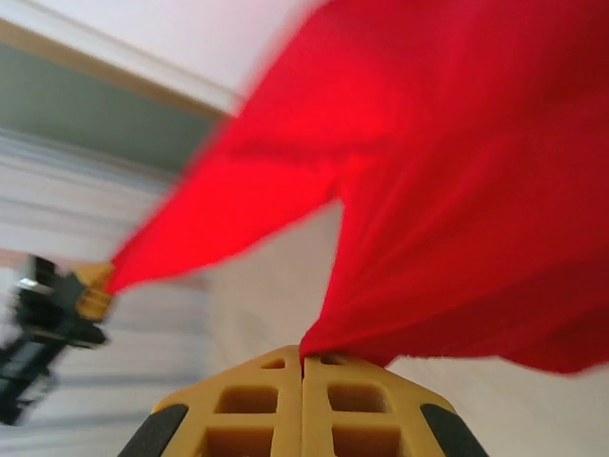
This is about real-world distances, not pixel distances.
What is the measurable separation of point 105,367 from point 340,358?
83.8cm

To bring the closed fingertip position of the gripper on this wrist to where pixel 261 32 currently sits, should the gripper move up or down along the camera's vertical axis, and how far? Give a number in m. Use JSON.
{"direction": "up", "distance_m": 0.375}

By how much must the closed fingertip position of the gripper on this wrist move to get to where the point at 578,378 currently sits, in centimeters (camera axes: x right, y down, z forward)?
(20.9, 8.2, 18.9)

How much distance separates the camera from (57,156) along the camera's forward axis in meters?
0.822

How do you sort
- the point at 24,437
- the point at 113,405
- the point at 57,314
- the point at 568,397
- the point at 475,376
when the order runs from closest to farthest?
1. the point at 568,397
2. the point at 475,376
3. the point at 57,314
4. the point at 24,437
5. the point at 113,405

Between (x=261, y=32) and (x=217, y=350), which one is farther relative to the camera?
(x=217, y=350)

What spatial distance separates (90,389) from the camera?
0.737m

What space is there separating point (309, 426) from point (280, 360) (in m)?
0.025

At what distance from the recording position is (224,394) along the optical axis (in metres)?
0.069

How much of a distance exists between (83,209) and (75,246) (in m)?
0.085

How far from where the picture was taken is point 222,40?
0.672 metres

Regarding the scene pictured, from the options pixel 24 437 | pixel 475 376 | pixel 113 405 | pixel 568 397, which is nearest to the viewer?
pixel 568 397

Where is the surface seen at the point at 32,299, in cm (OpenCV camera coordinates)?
(-30.8, 8.4, 42.4)

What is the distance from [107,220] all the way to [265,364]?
35.36 inches

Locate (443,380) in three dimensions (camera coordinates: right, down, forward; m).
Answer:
(0.140, 0.152, 0.368)

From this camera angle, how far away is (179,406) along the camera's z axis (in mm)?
64

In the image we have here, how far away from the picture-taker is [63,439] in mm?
688

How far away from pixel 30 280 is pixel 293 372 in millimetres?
493

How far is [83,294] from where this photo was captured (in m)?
0.424

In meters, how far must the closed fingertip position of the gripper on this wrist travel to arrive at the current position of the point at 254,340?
0.616

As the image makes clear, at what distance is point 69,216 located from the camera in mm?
815

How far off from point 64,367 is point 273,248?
0.475 metres

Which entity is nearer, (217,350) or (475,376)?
(475,376)

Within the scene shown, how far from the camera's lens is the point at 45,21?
2.059 ft

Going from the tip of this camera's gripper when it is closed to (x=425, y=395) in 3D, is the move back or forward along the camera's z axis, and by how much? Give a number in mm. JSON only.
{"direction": "back", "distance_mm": 27}

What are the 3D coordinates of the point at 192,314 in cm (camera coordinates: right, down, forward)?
(-26.6, 21.4, 90.8)

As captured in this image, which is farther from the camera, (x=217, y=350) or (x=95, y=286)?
(x=217, y=350)
